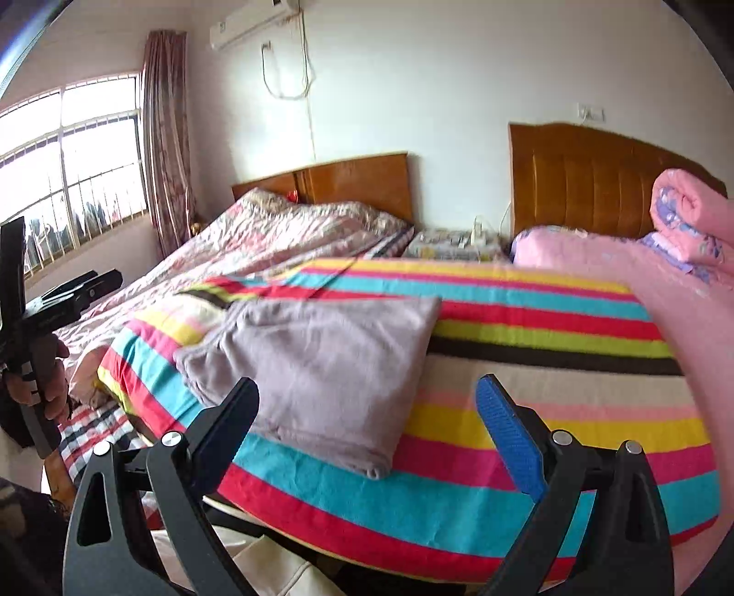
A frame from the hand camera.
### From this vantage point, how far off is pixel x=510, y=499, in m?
0.178m

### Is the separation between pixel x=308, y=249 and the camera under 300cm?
Yes

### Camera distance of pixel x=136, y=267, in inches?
67.7in

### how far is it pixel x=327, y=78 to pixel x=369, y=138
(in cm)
56.7cm

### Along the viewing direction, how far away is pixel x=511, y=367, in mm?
317mm

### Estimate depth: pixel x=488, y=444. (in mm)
234mm

